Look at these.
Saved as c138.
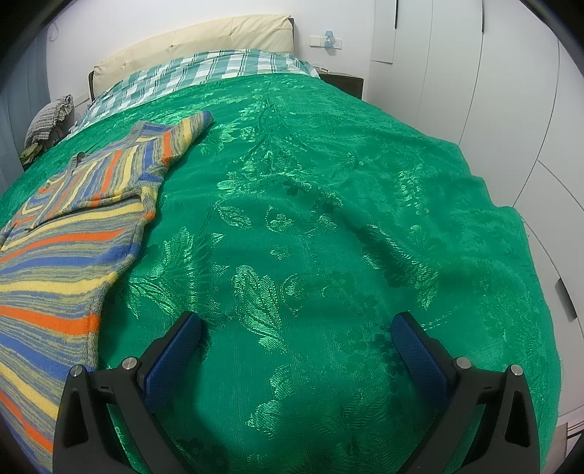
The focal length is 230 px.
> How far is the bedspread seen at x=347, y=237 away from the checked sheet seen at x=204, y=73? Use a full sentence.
Between the bedspread seen at x=347, y=237 and the checked sheet seen at x=204, y=73, the distance is 1206mm.
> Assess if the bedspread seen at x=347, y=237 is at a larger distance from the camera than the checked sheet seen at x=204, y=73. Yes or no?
No.
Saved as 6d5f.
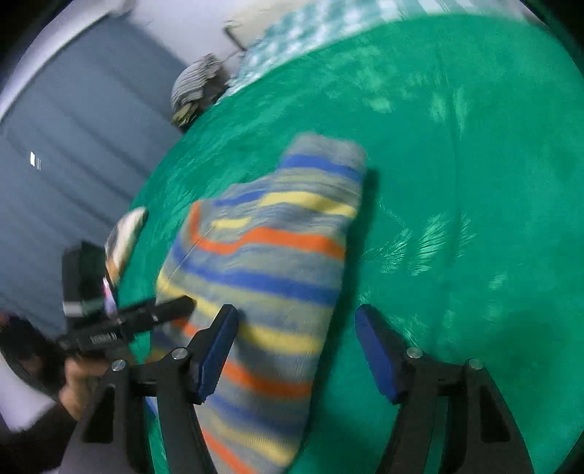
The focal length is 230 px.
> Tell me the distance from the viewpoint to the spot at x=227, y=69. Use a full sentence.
The spot at x=227, y=69 lies at roughly 1453mm from the camera.
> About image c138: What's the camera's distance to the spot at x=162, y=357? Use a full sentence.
The spot at x=162, y=357 sits 64mm from the camera.
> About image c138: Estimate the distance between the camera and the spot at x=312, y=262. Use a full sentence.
From the lens, the spot at x=312, y=262 is about 114mm away.
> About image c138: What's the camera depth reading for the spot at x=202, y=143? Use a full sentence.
Along the camera's viewing axis, the spot at x=202, y=143 is 215mm out.
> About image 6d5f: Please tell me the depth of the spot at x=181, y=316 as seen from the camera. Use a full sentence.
The spot at x=181, y=316 has a depth from the camera of 153mm.
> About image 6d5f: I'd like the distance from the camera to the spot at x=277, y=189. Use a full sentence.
The spot at x=277, y=189 lies at roughly 142mm from the camera.
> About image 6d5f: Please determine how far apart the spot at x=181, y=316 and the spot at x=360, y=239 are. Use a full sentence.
The Euclidean distance from the spot at x=181, y=316 to the spot at x=360, y=239 measures 143mm.
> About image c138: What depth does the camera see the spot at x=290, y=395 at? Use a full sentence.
The camera sees the spot at x=290, y=395 at a depth of 77mm.
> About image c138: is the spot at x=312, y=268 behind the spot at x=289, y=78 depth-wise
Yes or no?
No.
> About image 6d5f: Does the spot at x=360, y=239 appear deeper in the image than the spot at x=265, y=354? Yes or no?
Yes.
